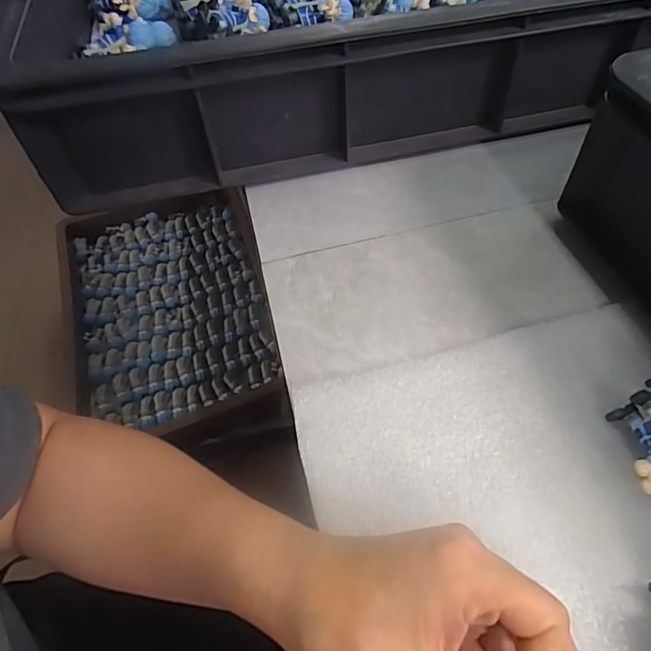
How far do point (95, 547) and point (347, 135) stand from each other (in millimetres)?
314

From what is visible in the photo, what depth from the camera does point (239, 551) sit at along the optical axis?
23.0cm

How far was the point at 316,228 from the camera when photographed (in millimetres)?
380

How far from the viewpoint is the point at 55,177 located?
0.355 metres

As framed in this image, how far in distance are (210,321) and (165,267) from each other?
189mm

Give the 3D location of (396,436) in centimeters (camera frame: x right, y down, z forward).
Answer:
(3.9, 5.7, 28.5)

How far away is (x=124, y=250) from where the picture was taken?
3.810 ft

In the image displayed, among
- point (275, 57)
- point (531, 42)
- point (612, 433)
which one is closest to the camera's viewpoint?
point (612, 433)

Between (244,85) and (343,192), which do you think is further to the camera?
(343,192)

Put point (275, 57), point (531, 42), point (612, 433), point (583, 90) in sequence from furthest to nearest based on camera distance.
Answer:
1. point (583, 90)
2. point (531, 42)
3. point (275, 57)
4. point (612, 433)

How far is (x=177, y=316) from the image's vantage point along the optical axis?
106.6cm

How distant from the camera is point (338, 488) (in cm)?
27.5

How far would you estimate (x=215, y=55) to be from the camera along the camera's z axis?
0.986 ft

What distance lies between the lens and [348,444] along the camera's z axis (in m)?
0.282

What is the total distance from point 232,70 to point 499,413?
0.265 m

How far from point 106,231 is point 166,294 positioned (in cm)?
25.2

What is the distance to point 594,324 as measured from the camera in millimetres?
316

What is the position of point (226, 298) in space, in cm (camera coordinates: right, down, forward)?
(-20.6, -6.3, 108.3)

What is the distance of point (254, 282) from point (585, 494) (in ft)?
2.901

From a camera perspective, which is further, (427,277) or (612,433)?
(427,277)

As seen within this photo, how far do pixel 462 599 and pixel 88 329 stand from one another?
1.020 metres

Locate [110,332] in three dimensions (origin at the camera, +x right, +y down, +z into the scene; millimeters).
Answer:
(-428, 5, 1054)

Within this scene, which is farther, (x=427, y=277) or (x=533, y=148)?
(x=533, y=148)
